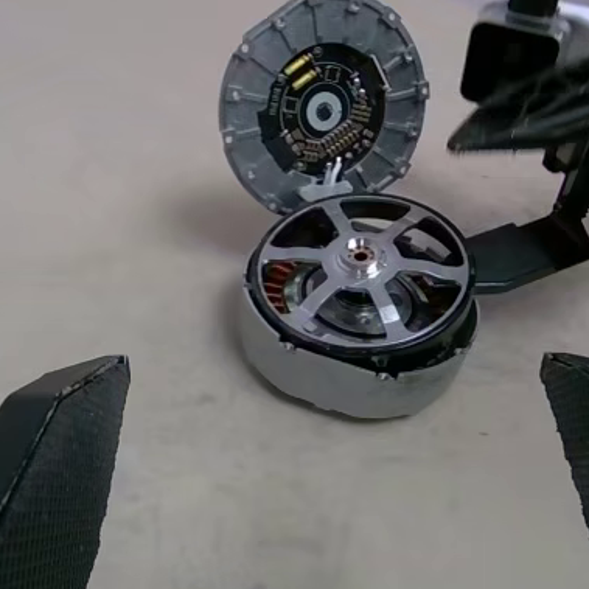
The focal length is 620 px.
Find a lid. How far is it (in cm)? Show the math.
Location: (324, 95)
Edges: (219, 119), (422, 74)
Span in the image = sqrt((422 - 219)**2 + (119 - 74)**2) = 208 px
Actual span ~ 8.5 cm
Distance = focal length * actual span / span in the image = 620 * 8.5 / 208 = 25.3 cm
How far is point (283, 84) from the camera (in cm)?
24.5
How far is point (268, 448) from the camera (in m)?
0.22
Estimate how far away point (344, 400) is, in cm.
22.2
